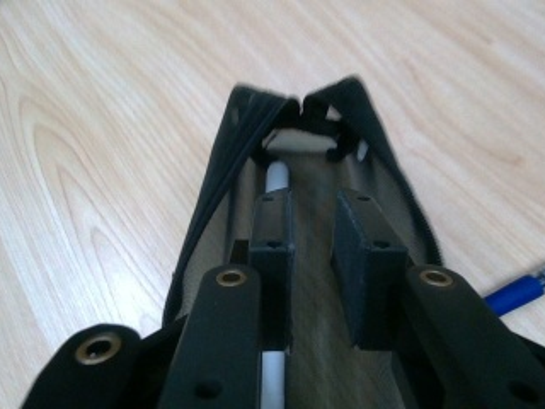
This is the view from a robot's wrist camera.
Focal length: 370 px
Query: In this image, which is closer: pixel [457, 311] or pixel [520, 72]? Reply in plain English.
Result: Pixel [457, 311].
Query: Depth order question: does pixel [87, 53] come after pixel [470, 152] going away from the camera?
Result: yes
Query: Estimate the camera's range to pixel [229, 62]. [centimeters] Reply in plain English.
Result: Its depth is about 25.6 cm.
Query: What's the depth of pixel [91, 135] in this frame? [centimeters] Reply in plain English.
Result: I'd estimate 23.8 cm.
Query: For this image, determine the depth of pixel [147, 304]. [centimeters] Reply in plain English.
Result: 19.4 cm or so.
